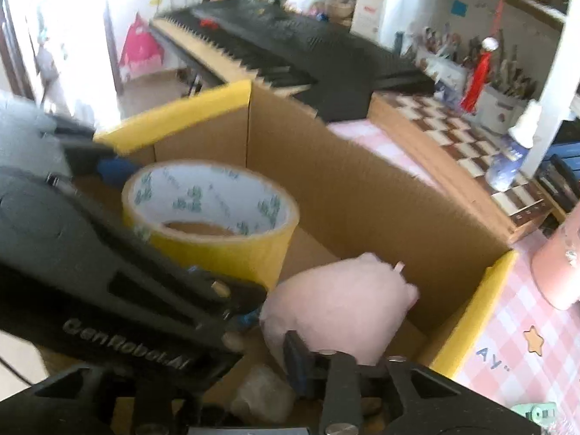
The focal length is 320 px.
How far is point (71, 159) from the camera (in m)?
0.125
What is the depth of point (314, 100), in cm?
41.4
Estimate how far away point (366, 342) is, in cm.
16.3
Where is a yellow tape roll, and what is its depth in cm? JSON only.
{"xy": [165, 197], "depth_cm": 18.0}
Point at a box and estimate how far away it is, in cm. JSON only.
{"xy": [360, 204], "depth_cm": 21.6}
